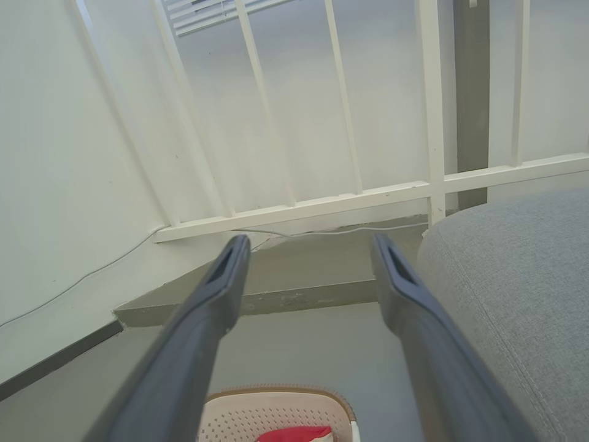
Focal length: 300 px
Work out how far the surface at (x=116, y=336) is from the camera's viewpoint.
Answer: 93.5 cm
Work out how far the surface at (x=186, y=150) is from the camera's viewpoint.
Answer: 95.5 cm
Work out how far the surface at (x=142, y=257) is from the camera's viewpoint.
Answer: 94.9 cm
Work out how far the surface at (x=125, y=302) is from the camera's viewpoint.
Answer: 94.8 cm
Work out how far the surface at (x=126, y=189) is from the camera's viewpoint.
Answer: 88.2 cm
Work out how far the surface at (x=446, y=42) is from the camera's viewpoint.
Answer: 81.7 cm
